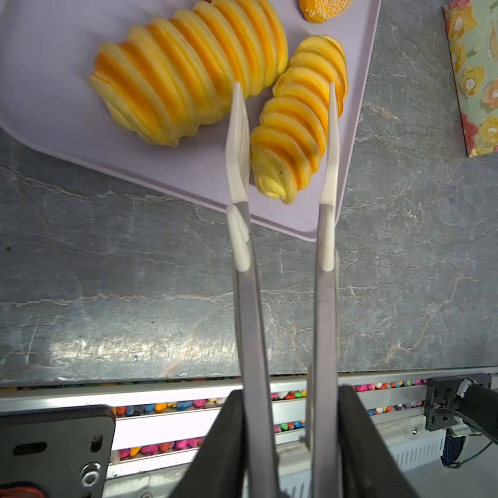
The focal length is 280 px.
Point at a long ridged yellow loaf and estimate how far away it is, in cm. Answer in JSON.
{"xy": [289, 137], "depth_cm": 20.7}
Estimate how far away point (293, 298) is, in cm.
28.3
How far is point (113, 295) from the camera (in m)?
0.199
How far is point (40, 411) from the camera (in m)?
0.185
